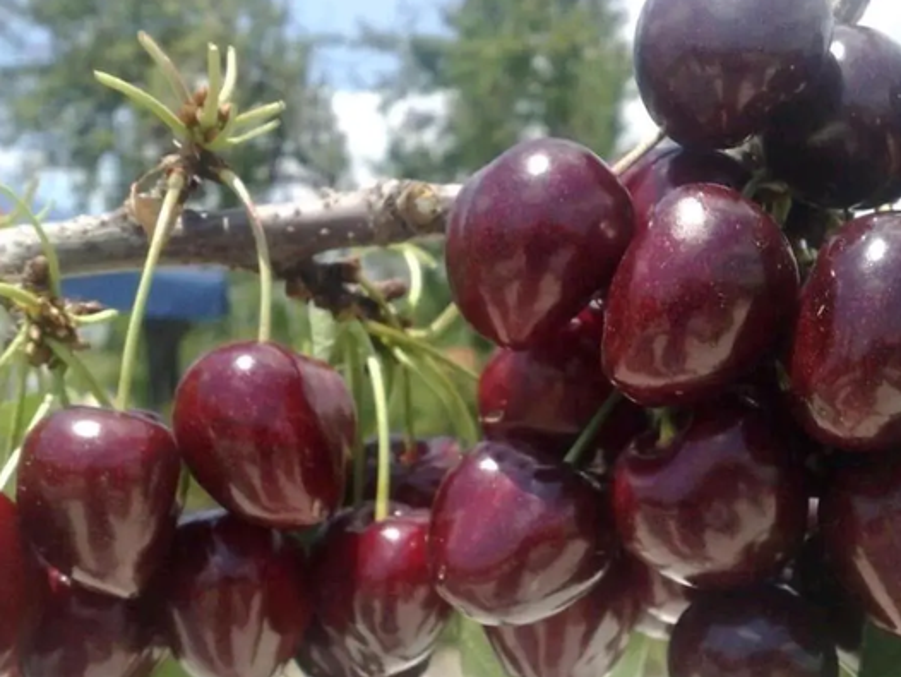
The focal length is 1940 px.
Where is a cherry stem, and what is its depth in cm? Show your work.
Pixel: (148, 285)
Opposite edges: (119, 408), (177, 172)
Size in the image = √((177 - 119)² + (408 - 172)²) = 243 px
Physical size ≈ 3.2 cm
Distance = focal length · physical size / size in the image = 1940 · 3.2 / 243 = 25.5 cm
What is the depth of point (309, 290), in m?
0.287
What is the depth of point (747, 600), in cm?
23.2
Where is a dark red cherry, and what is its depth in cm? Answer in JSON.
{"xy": [889, 329], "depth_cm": 20.9}
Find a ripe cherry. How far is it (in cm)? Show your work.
Pixel: (266, 432)
Opposite edges: (202, 357), (333, 509)
Size in the image = √((333 - 202)² + (509 - 357)²) = 201 px
Physical size ≈ 2.5 cm
Distance = focal length · physical size / size in the image = 1940 · 2.5 / 201 = 24.1 cm
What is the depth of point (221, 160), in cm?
27.4
